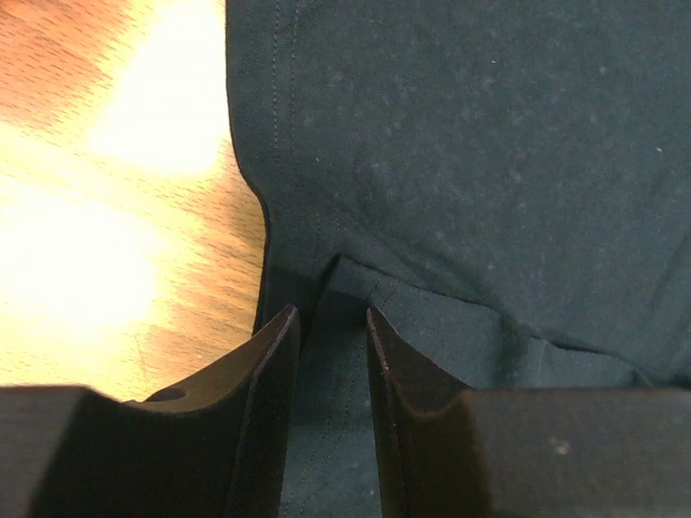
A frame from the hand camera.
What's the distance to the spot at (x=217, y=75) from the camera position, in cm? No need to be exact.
Seen from the camera, the spot at (x=217, y=75) lies at a depth of 13 centimeters.
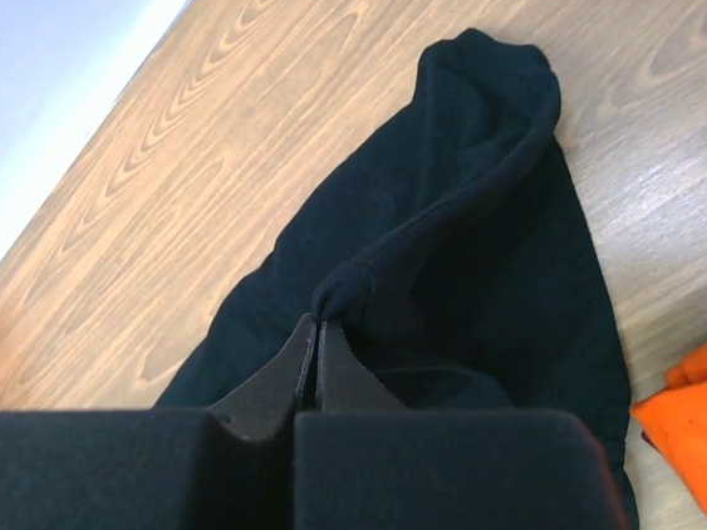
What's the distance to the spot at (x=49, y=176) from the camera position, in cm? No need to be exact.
Seen from the camera, the spot at (x=49, y=176) lies at a depth of 52 centimeters.
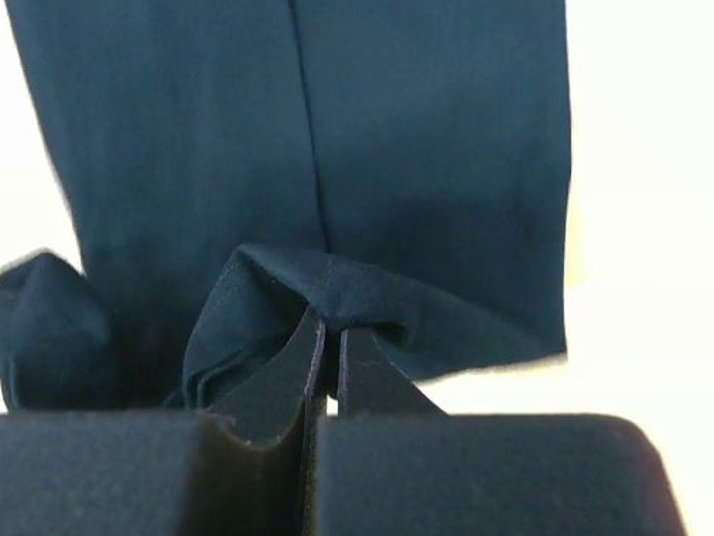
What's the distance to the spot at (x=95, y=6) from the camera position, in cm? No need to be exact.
Seen from the camera, the spot at (x=95, y=6) lies at a depth of 23 centimeters.
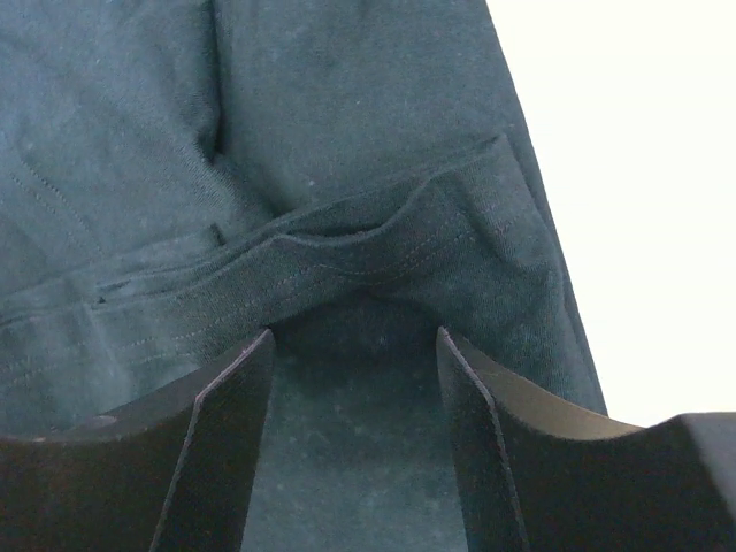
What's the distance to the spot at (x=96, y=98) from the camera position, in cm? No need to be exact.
Seen from the camera, the spot at (x=96, y=98) lies at a depth of 15 centimeters.
